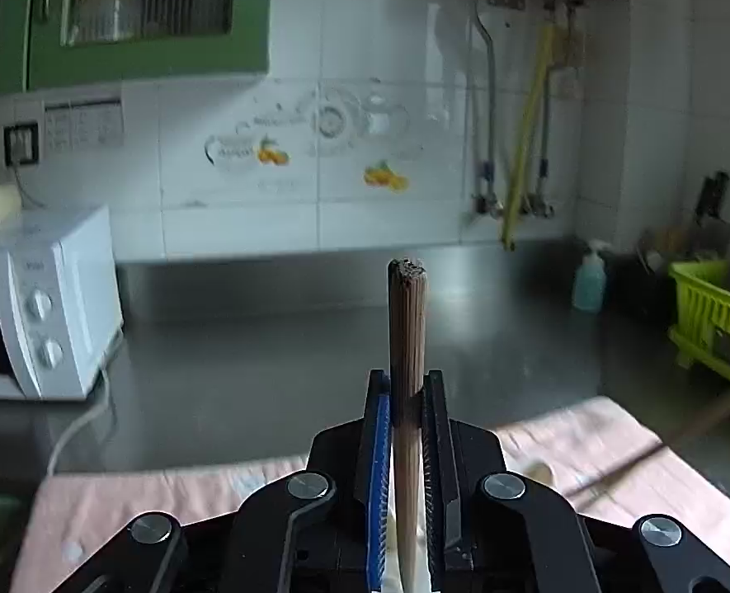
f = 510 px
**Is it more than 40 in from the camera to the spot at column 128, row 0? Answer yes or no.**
No.

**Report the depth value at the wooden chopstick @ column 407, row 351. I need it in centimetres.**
11.0 cm.

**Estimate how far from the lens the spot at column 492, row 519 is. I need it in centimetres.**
7.6 cm.

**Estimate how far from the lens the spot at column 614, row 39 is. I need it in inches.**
37.7 in.

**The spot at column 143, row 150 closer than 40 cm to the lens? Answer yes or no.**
No.

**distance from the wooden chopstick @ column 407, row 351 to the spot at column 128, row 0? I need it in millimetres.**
841 mm.

